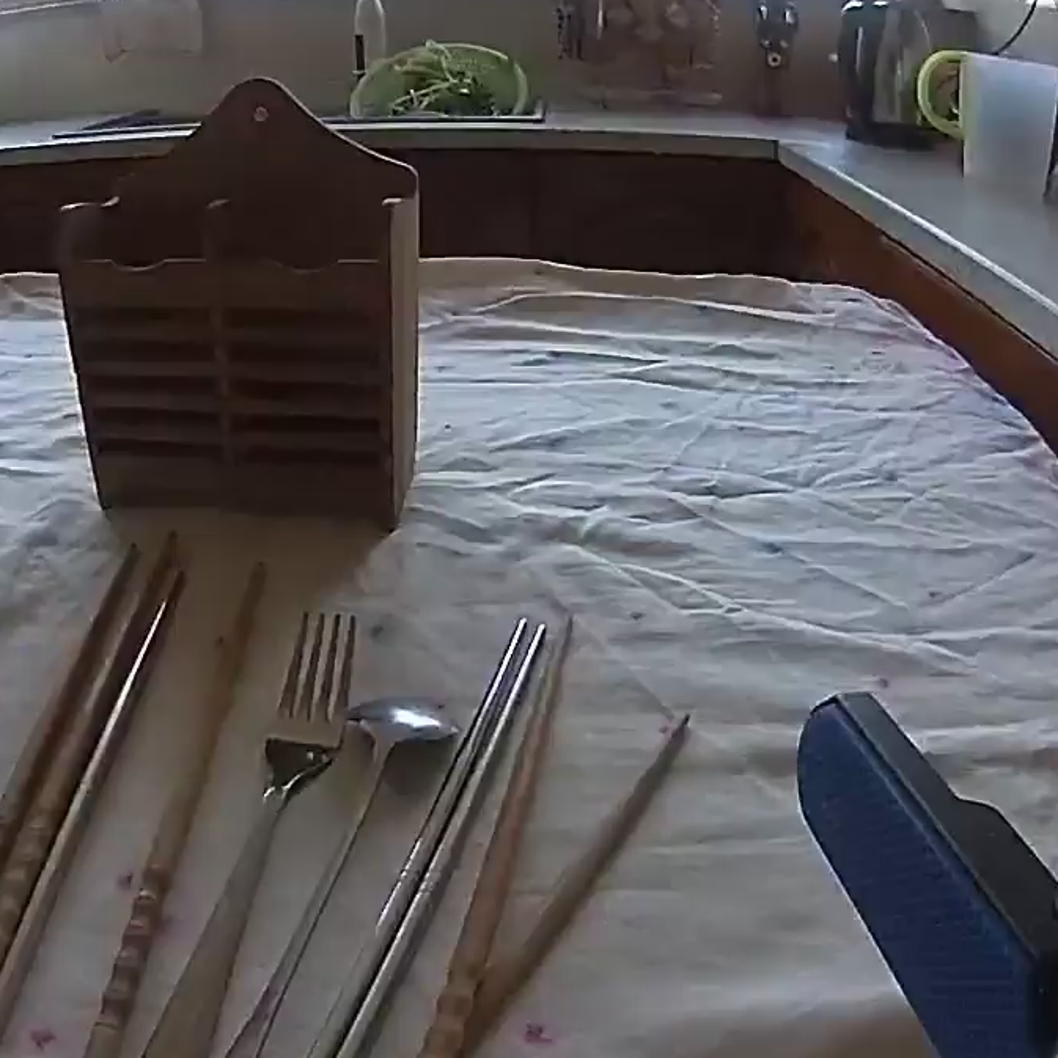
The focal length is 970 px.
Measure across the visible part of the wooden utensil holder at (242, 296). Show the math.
Physical size: about 19.3 cm
Edges: (237, 87), (237, 511)
Size in the image = 511 - 87 = 424 px
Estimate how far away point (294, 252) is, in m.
0.434
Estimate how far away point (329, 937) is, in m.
0.226
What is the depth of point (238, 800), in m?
0.273
